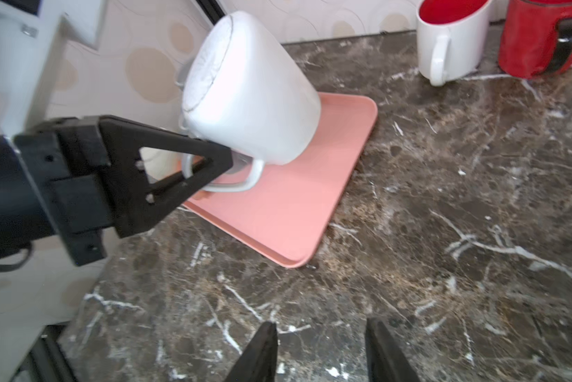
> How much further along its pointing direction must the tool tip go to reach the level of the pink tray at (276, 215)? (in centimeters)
Roughly 24.1 cm ahead of the tips.
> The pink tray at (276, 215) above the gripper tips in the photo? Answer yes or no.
Yes.
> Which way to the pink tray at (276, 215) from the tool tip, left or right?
My answer: left.
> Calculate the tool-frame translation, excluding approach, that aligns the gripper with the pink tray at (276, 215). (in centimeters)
The gripper should go 6.3 cm to the left and 9.2 cm down.
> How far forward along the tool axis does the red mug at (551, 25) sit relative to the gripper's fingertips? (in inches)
The red mug at (551, 25) is 8.5 in ahead.
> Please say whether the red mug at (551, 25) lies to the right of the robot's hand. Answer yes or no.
Yes
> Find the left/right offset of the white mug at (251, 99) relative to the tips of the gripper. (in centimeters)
About 4.7 cm to the left.
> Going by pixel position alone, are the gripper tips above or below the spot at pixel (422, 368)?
The gripper tips appear above the spot at pixel (422, 368) in the camera image.
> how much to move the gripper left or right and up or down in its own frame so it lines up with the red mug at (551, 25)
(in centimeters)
The alignment correction needed for the red mug at (551, 25) in the end effector's frame is 23.3 cm to the right and 12.8 cm up.
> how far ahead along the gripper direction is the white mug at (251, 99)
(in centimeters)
Still 11.6 cm.
